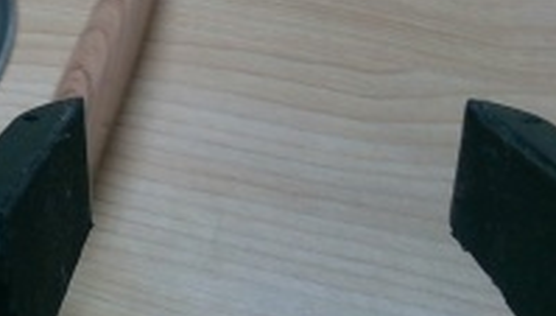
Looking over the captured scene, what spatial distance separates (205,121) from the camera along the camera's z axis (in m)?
0.198

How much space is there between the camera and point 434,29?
0.686ft

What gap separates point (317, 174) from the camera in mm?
187

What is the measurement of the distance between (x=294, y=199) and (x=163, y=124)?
5.1cm

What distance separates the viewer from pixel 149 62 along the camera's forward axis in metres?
0.211

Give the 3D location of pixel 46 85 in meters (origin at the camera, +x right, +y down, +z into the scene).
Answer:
(-0.083, -0.026, 0.210)

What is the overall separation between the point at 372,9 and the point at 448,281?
9.7 centimetres

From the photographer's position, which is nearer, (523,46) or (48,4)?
(523,46)

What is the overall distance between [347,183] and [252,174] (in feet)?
0.094

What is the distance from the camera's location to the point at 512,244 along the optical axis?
0.092 meters

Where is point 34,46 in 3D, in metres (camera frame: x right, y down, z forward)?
(-0.092, -0.042, 0.219)

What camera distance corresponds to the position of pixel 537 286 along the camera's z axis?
0.087 m

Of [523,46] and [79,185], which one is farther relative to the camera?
[523,46]

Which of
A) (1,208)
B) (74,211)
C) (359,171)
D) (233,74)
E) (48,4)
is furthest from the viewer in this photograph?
(48,4)

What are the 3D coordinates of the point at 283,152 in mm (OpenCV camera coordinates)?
(1, -2, 191)

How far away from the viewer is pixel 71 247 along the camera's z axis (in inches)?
3.50

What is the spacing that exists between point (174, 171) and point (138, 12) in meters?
0.060

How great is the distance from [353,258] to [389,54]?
72 millimetres

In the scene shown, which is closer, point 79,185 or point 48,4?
point 79,185

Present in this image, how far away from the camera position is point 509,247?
0.092 m

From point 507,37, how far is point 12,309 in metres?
0.183

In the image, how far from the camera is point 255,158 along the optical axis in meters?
0.190

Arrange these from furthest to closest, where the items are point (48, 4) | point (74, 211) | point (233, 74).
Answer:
point (48, 4) > point (233, 74) > point (74, 211)
